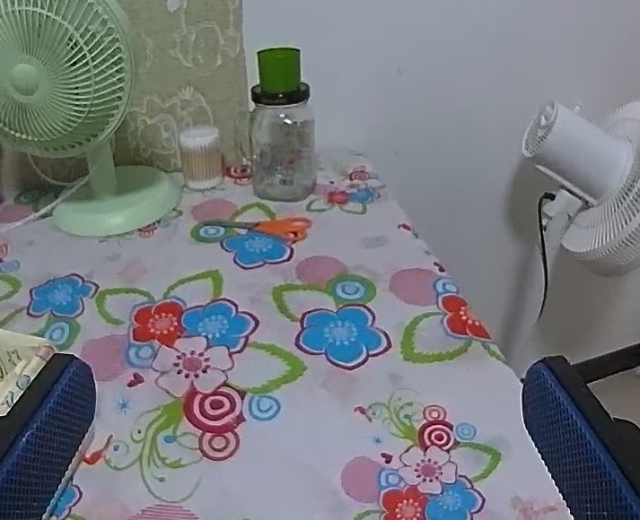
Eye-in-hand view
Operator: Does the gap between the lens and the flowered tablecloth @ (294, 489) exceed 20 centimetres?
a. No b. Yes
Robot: b. Yes
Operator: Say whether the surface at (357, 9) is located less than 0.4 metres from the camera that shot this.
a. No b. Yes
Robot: a. No
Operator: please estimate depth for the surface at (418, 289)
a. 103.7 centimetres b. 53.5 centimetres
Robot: b. 53.5 centimetres
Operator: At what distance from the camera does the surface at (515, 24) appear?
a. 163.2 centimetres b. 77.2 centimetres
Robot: b. 77.2 centimetres
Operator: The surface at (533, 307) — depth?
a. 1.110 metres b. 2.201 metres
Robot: a. 1.110 metres
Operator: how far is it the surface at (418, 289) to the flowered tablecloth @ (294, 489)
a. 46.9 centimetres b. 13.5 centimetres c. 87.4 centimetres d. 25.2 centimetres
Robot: d. 25.2 centimetres
